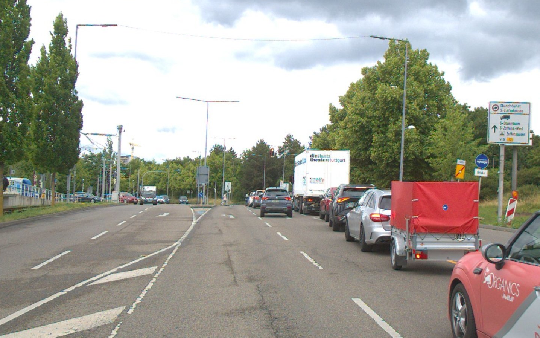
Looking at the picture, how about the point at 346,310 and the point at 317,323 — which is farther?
the point at 346,310

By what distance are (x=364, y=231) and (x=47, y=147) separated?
24.8 m

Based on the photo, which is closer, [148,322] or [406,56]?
[148,322]

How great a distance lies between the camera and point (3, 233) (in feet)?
58.9

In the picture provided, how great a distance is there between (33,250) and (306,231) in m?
9.37

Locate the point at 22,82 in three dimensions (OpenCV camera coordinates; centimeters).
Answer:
(-1031, -342, 2518)

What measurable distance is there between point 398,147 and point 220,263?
3267 cm

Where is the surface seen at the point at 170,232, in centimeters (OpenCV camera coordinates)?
(-312, 191, 1903)

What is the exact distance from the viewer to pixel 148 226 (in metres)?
21.6

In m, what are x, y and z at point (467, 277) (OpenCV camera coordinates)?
(1.90, 1.00, 5.84)

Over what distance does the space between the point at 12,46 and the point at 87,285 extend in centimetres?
1849

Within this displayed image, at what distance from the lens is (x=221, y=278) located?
979cm

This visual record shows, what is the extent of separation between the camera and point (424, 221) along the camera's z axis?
10.6m

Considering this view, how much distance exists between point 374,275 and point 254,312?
3909 millimetres

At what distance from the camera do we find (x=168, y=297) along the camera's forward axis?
8.18 m

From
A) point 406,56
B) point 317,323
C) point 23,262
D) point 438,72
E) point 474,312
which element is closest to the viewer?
point 474,312

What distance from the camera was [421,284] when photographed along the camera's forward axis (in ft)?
31.6

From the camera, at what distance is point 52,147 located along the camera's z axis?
34.3 metres

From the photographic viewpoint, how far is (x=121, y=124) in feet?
213

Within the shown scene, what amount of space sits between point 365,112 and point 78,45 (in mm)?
20432

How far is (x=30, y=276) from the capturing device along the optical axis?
31.7 feet

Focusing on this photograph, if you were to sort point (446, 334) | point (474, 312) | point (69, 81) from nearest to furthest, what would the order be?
point (474, 312), point (446, 334), point (69, 81)

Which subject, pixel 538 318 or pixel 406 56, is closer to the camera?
pixel 538 318
